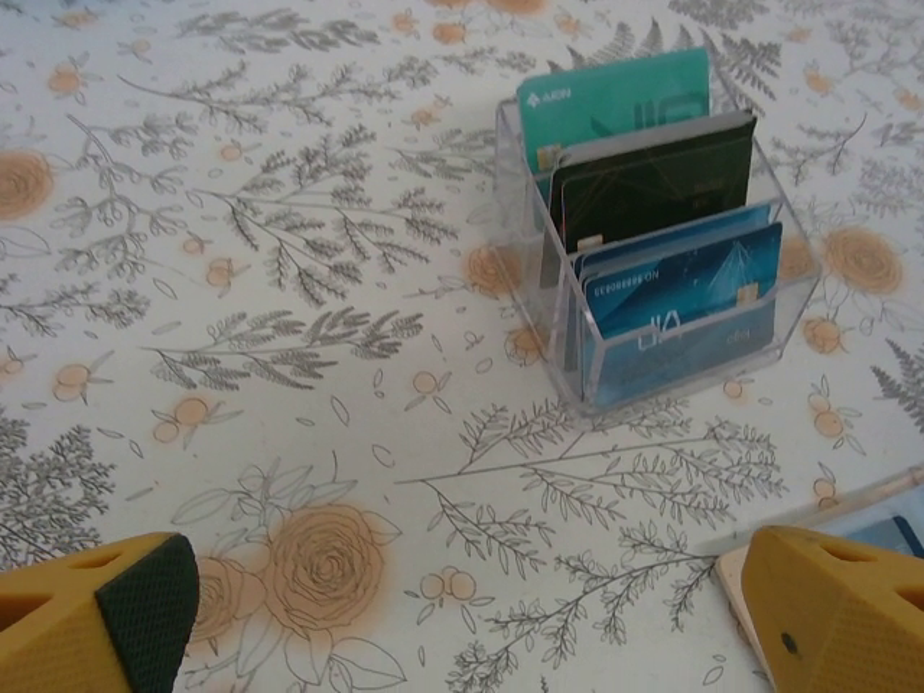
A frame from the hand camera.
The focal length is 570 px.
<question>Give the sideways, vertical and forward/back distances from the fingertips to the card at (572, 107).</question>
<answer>2 inches right, 2 inches up and 7 inches forward</answer>
